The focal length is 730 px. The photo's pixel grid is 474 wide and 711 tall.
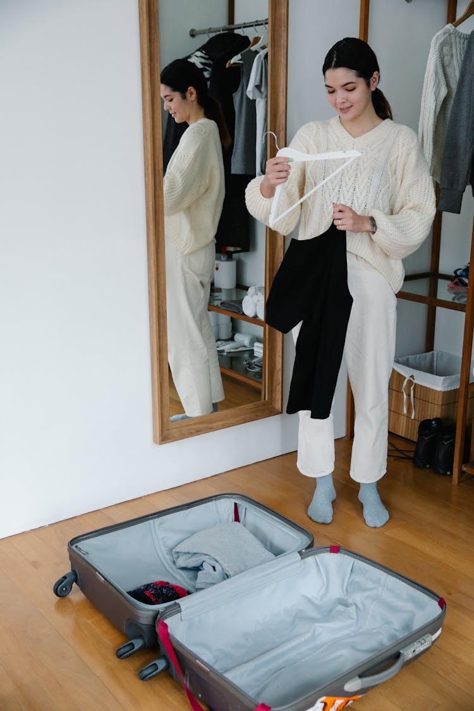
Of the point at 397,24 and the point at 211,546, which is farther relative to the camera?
the point at 397,24

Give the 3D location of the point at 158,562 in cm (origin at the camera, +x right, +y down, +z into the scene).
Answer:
(-23, 62, 221)

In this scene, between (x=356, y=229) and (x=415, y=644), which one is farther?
(x=356, y=229)

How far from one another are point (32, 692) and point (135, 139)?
5.28 feet

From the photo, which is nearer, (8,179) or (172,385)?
(8,179)

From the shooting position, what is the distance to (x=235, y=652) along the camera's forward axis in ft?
5.98

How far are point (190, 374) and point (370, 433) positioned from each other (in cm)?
66

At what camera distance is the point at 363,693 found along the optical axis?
1609 millimetres

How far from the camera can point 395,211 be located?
2271 millimetres

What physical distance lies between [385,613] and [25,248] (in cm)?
146

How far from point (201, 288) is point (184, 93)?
64cm

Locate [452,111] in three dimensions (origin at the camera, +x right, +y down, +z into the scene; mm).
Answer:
(745, -842, 2535)

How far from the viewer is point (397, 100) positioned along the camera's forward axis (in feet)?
9.78

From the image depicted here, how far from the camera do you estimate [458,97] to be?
8.21 feet

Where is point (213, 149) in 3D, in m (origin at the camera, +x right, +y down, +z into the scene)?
(-0.08, -0.69, 2.46)

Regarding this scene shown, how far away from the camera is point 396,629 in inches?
74.9

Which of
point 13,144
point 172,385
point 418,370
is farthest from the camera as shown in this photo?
point 418,370

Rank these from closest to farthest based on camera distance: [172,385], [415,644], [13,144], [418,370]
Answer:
1. [415,644]
2. [13,144]
3. [172,385]
4. [418,370]

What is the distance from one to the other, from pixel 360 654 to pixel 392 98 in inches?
84.0

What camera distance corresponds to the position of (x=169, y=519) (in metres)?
2.32

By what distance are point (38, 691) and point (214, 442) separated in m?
1.24

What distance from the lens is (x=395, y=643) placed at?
169 cm

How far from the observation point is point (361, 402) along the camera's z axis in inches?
96.2
